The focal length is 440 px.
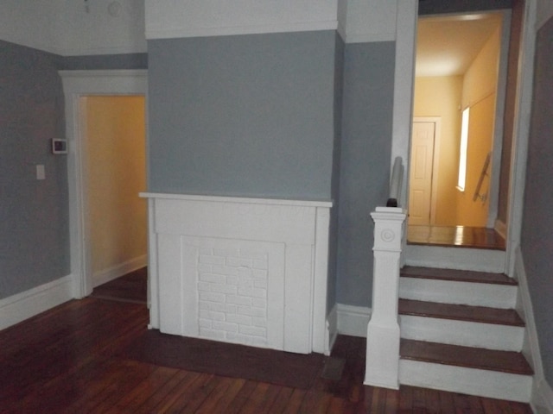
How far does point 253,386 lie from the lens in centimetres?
274

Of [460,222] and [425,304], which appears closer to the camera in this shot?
[425,304]

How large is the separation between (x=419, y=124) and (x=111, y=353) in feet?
20.4

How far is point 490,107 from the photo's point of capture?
15.7 feet

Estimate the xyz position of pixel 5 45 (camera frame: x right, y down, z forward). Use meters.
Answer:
(-2.13, -1.27, 3.48)

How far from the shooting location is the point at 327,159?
3.07 m

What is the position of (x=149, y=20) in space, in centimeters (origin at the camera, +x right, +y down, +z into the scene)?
(-95, -140, 333)

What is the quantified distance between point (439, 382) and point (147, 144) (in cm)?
282

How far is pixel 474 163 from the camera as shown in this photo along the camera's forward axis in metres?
5.68

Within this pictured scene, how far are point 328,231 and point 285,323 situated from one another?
2.47 ft

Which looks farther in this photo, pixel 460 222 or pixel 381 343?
pixel 460 222

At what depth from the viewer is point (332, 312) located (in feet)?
11.2

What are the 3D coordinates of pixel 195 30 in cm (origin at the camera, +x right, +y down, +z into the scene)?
(-59, -129, 323)

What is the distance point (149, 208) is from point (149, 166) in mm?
333

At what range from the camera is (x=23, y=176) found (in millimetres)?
3705

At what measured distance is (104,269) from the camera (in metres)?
4.86

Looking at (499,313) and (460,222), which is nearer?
(499,313)

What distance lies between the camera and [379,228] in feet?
8.79

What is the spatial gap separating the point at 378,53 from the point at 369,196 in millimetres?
1072

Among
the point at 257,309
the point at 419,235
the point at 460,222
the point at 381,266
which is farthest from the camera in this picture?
the point at 460,222

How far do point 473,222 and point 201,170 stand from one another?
147 inches

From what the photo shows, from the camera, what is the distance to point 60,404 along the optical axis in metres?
2.53

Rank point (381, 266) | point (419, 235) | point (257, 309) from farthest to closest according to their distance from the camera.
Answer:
point (419, 235) → point (257, 309) → point (381, 266)
